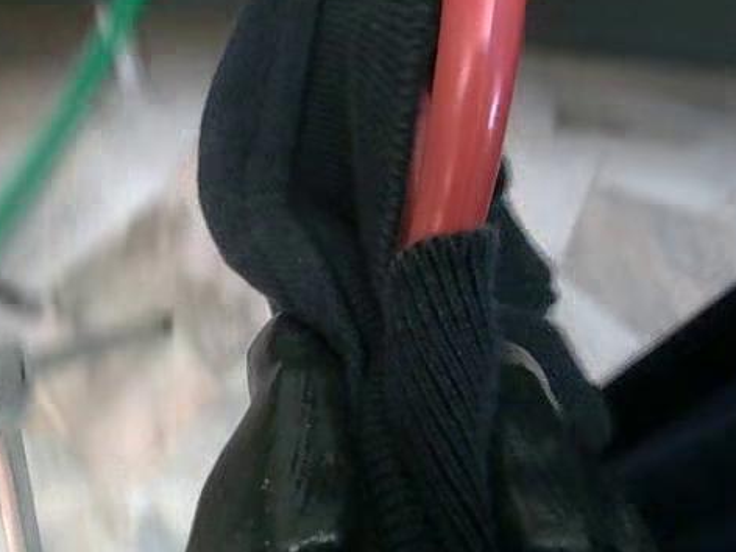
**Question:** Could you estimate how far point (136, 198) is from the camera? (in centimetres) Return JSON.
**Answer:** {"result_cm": 100.2}

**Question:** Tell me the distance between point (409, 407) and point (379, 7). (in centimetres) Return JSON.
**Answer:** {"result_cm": 5.0}

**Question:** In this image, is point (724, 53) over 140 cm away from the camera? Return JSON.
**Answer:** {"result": false}

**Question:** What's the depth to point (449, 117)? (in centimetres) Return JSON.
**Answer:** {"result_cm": 6.7}

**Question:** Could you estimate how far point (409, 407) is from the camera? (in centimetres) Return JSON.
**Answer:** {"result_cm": 6.4}

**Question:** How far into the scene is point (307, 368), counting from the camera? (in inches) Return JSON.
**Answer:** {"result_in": 2.8}

